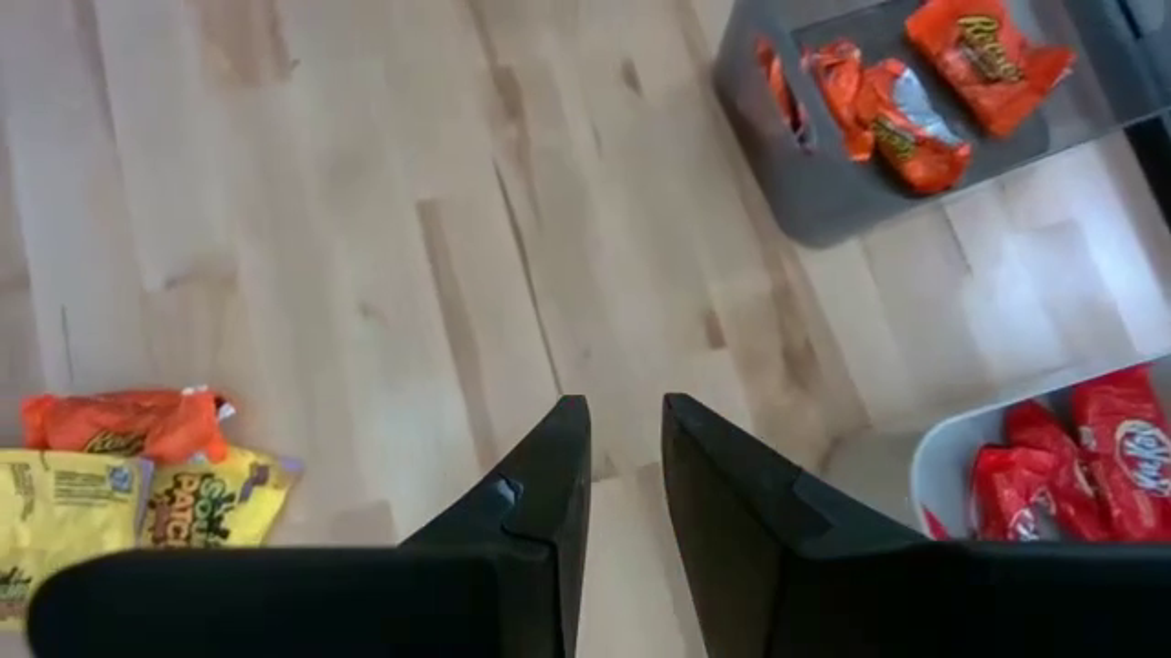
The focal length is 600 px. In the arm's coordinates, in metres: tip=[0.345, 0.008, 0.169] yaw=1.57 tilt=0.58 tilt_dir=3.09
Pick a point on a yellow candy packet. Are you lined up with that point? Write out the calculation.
Yellow candy packet: at (216, 501)
Spot straight below the gripper: (591, 446)
Offset right in the image ≈ -0.159 m
Offset up in the image ≈ -0.025 m
Image right, in the arm's axes = (cos(yaw), sin(yaw)) = (cos(1.57), sin(1.57)) = (0.001, 1.000)
Image up, in the arm's axes = (-sin(yaw), cos(yaw)) = (-1.000, 0.001)
Move = offset right × image right + offset up × image up = -0.159 × (0.001, 1.000) + (-0.025) × (-1.000, 0.001) = (0.025, -0.159) m
Goal = tip + move = (0.345, 0.008) + (0.025, -0.159) = (0.370, -0.151) m
Distance to move = √(0.025² + (-0.159)²) = 0.161 m
Lined up (within 0.02 m)? 0.161 ≥ 0.02, so no
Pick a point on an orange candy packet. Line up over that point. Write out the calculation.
Orange candy packet: at (156, 426)
Spot straight below the gripper: (591, 446)
Offset right in the image ≈ -0.182 m
Offset up in the image ≈ 0.006 m
Image right, in the arm's axes = (cos(yaw), sin(yaw)) = (cos(1.57), sin(1.57)) = (0.001, 1.000)
Image up, in the arm's axes = (-sin(yaw), cos(yaw)) = (-1.000, 0.001)
Move = offset right × image right + offset up × image up = -0.182 × (0.001, 1.000) + 0.006 × (-1.000, 0.001) = (-0.006, -0.182) m
Goal = tip + move = (0.345, 0.008) + (-0.006, -0.182) = (0.339, -0.174) m
Distance to move = √((-0.006)² + (-0.182)²) = 0.182 m
Lined up to begin with (within 0.02 m)? 0.182 ≥ 0.02, so no
